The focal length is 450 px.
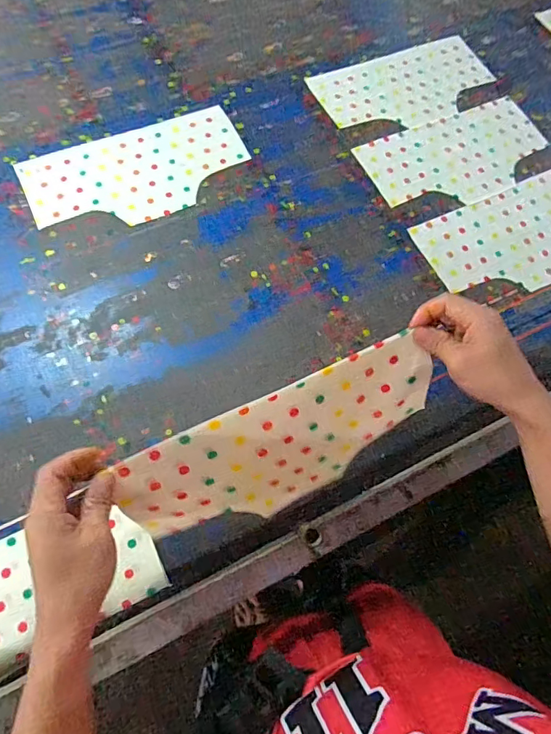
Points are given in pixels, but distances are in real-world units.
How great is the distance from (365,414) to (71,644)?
31.9 cm

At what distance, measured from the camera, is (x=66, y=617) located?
32.8 centimetres

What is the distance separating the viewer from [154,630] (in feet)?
1.567

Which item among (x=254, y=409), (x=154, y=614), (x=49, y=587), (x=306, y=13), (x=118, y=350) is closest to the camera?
(x=49, y=587)

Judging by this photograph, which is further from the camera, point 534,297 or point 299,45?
point 299,45

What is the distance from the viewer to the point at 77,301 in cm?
59.4

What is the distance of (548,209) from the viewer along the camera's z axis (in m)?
0.708

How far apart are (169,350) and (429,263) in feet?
1.280

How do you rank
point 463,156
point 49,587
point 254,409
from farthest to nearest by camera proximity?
point 463,156, point 254,409, point 49,587

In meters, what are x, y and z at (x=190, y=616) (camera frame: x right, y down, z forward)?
(-0.091, 0.267, 0.487)

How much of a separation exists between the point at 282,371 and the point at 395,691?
0.350 meters

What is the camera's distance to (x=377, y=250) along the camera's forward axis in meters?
0.660

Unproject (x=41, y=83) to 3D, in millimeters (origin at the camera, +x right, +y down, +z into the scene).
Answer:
(-373, -452, 724)

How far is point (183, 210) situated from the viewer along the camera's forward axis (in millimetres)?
657

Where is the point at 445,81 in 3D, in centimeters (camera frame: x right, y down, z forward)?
(29.8, -50.0, 79.5)

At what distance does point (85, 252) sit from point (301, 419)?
0.398 metres

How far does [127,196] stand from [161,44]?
0.331 meters

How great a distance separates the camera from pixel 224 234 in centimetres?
63.9

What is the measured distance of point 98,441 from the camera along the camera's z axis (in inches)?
20.84

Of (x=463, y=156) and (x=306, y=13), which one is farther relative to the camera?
(x=306, y=13)

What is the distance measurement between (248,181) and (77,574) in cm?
56.6

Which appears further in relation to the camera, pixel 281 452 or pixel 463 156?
pixel 463 156

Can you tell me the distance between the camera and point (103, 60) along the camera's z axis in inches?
29.93
